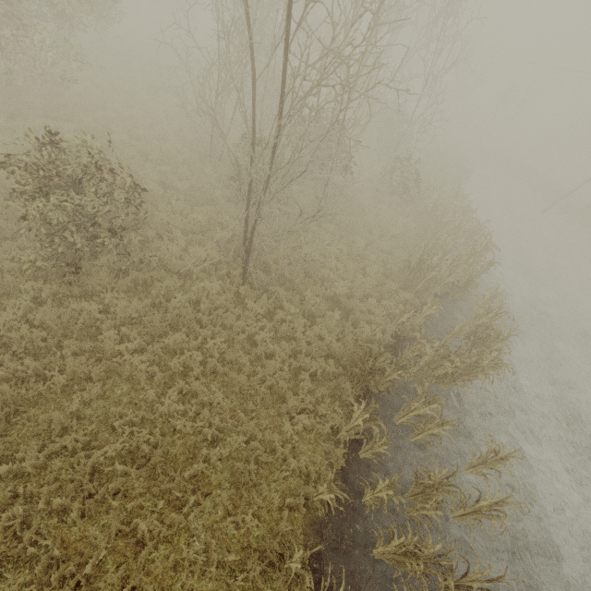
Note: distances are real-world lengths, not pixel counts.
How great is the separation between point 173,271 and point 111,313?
2110mm

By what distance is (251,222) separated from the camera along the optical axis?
445 inches

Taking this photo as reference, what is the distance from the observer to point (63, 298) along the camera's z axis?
23.3 ft

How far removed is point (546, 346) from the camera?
12.8 meters

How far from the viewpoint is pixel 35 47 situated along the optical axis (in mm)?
10562

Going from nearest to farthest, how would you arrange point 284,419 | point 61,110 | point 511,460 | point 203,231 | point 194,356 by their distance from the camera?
point 284,419 → point 194,356 → point 511,460 → point 203,231 → point 61,110

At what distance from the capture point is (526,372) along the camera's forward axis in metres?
11.1

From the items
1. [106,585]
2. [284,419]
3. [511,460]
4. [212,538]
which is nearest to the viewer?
[106,585]

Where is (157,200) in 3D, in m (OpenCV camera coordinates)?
(-4.79, -3.29, 10.26)

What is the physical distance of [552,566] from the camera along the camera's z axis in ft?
21.5

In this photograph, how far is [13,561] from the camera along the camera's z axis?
13.6 ft

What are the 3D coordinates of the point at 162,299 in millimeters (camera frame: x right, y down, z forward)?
(-3370, 106, 7516)

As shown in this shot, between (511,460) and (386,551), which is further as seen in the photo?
(511,460)

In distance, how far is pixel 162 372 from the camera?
21.9ft

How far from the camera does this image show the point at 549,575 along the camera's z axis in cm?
641

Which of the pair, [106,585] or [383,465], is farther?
[383,465]

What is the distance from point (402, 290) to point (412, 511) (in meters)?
7.06

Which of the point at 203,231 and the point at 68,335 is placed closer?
the point at 68,335

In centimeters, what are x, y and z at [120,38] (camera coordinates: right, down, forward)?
(-1419, -2086, 2397)

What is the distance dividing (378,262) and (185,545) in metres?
10.7

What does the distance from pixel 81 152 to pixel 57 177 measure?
0.97 m

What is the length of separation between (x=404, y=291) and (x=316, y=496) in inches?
303
